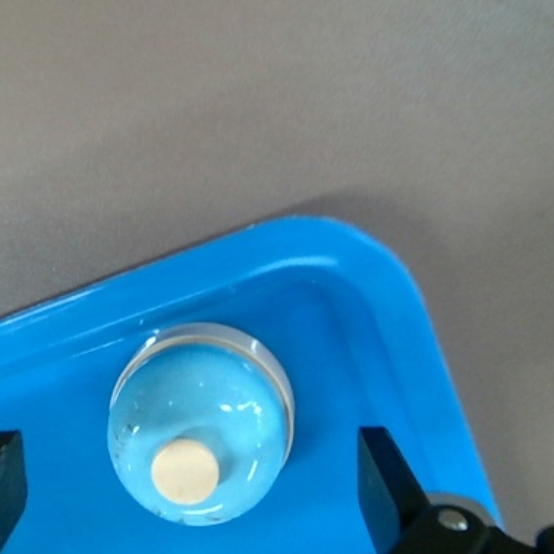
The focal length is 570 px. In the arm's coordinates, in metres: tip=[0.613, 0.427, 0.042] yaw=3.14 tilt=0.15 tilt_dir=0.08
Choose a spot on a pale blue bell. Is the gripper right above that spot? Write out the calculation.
Pale blue bell: at (200, 424)
Spot straight below the gripper: (192, 434)
Offset right in the picture: about 0.002 m
Offset up in the picture: about 0.002 m
Picture right, in the arm's axes = (cos(yaw), sin(yaw)) = (cos(3.14), sin(3.14)) = (-1.000, 0.002)
Picture up, in the arm's axes = (-sin(yaw), cos(yaw)) = (-0.002, -1.000)
Move = offset right * picture right + offset up * picture up = 0.002 * (-1.000, 0.002) + 0.002 * (-0.002, -1.000) = (-0.002, -0.002) m
Target = tip + move = (0.613, 0.427) + (-0.002, -0.002) = (0.611, 0.425) m
Length of the move = sqrt((-0.002)^2 + (-0.002)^2) = 0.003 m
Lined up (within 0.02 m)? 0.003 < 0.02, so yes
